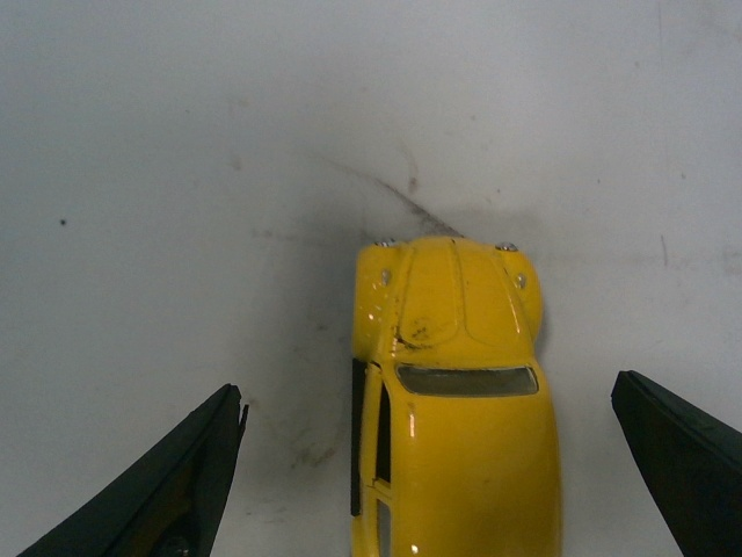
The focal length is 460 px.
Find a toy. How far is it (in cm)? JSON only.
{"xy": [455, 451], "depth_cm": 8.8}
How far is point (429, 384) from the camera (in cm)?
9.3
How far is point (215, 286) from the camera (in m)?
0.124
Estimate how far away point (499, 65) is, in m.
0.160
